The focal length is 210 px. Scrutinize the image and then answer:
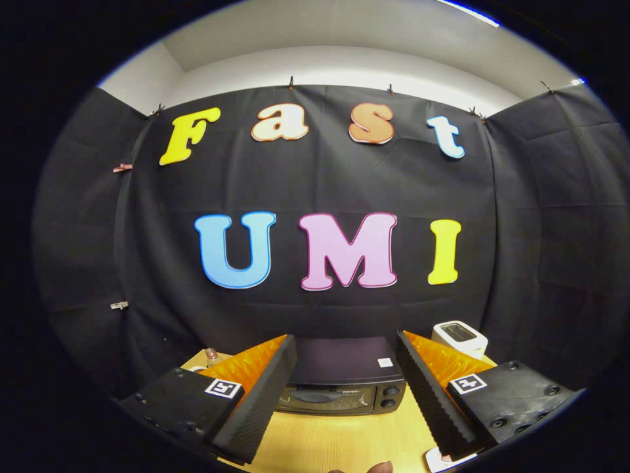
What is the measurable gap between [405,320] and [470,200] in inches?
29.37

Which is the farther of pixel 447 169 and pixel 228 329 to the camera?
pixel 447 169

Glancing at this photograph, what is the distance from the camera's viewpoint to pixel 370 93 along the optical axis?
96.7 centimetres

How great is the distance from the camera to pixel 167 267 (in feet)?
2.521

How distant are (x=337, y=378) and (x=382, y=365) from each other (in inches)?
4.60

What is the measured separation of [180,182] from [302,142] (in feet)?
1.949

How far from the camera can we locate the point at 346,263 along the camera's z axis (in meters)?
0.779

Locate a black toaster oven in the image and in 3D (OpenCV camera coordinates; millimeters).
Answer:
[344,381], at (47, 345, 349)

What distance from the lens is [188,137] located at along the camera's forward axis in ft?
2.834

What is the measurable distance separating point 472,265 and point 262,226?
0.947m

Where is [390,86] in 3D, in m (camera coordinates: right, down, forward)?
(0.440, -1.153, 1.019)

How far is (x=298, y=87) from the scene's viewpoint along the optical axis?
0.927 metres

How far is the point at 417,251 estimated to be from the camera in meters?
0.801

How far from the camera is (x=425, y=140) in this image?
2.986ft

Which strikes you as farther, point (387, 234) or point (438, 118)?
point (438, 118)

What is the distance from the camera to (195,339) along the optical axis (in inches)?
29.99

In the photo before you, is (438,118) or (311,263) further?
(438,118)

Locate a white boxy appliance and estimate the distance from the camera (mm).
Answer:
(460,336), 496 mm

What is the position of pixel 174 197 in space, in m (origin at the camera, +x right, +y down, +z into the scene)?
(-0.648, -0.206, 0.813)

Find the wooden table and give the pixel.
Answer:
[340, 443]
